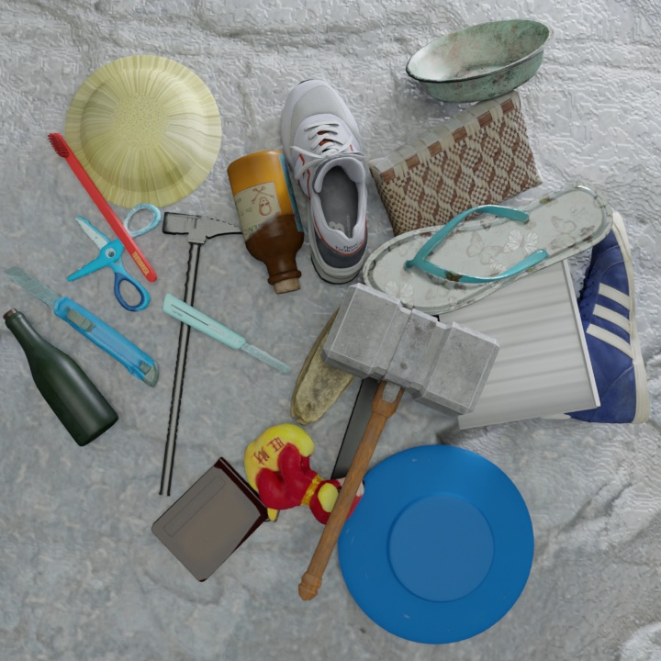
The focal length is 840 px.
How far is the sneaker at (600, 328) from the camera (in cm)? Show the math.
Edge pixels: (618, 213), (569, 419)
Actual size across the line of sight: about 23.6 cm
Apparent size = sqrt((618 - 569)^2 + (419 - 213)^2) = 212 px
Depth = focal length * actual size / apparent size = 840 * 23.6 / 212 = 93.5 cm
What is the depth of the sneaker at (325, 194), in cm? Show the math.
Edge pixels: (307, 81), (349, 282)
Actual size across the line of sight: about 22.6 cm
Apparent size = sqrt((349 - 307)^2 + (282 - 81)^2) = 205 px
Depth = focal length * actual size / apparent size = 840 * 22.6 / 205 = 92.6 cm
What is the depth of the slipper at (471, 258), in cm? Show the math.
Edge pixels: (377, 290), (608, 205)
Actual size across the line of sight: about 26.3 cm
Apparent size = sqrt((608 - 377)^2 + (290 - 205)^2) = 246 px
Depth = focal length * actual size / apparent size = 840 * 26.3 / 246 = 89.8 cm
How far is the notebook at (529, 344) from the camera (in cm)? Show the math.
Edge pixels: (527, 275), (554, 416)
Actual size across the line of sight: about 15.6 cm
Apparent size = sqrt((554 - 527)^2 + (416 - 275)^2) = 144 px
Depth = focal length * actual size / apparent size = 840 * 15.6 / 144 = 91.0 cm
